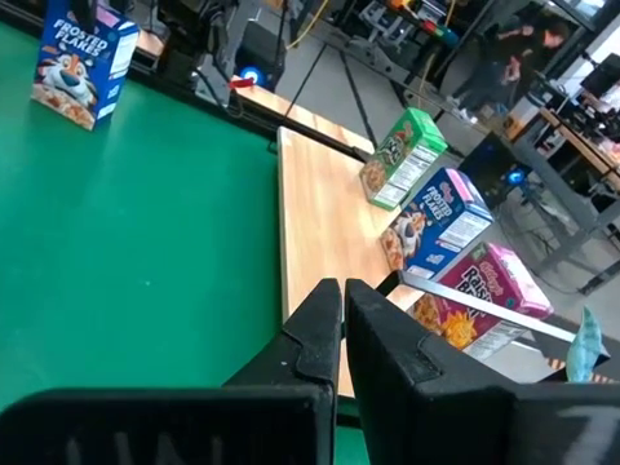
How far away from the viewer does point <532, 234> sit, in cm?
roughly 342.1cm
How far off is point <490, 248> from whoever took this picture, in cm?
roughly 37.3cm
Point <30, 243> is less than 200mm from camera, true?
no
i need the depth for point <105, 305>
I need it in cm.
roughly 33.4cm
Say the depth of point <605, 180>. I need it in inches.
roughly 113.6in
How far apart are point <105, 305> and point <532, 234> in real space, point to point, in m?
roughly 3.667m
